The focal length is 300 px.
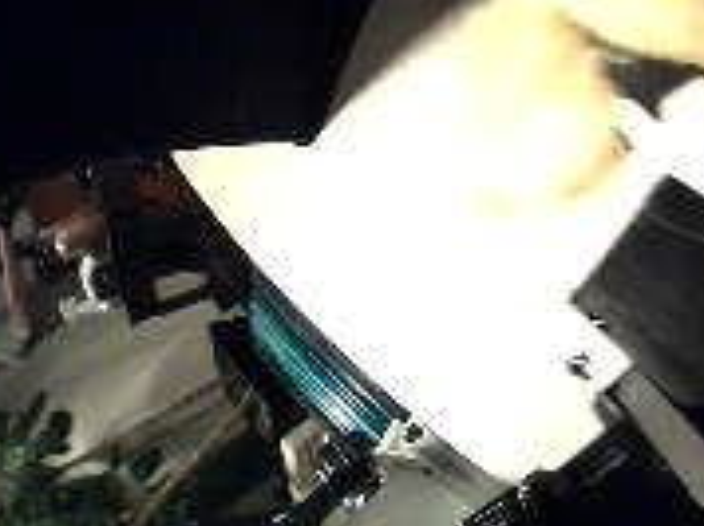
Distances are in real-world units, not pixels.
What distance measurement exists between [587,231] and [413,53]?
0.089 metres

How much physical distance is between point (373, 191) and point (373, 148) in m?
0.019

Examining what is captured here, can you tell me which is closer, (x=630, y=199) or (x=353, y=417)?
(x=630, y=199)

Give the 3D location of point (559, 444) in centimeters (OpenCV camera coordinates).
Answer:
(8.4, 8.0, 9.4)

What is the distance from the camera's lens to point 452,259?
0.359ft

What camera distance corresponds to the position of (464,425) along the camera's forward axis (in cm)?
12.9

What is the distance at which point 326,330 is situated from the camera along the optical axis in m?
0.188

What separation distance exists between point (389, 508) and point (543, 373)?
18.0cm

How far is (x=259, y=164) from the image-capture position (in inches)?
7.63

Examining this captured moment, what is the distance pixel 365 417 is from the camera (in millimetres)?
278

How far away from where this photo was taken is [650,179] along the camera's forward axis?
5.2 cm

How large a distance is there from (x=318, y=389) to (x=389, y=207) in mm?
272

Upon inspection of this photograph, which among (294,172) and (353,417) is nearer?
(294,172)

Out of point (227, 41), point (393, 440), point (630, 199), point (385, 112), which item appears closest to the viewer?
point (630, 199)

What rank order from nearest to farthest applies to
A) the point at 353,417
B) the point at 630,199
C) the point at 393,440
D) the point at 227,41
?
1. the point at 630,199
2. the point at 227,41
3. the point at 393,440
4. the point at 353,417

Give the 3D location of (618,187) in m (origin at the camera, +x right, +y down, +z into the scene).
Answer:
(0.064, -0.020, 0.054)

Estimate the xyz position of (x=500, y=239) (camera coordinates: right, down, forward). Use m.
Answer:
(0.050, -0.009, 0.093)

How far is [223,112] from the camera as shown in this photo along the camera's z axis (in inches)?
4.11

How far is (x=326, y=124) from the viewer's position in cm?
13.9

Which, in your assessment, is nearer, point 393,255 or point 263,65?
point 263,65

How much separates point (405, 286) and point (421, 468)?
0.594 feet

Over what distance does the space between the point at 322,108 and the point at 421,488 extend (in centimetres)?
26.4

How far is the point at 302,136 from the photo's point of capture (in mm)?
138
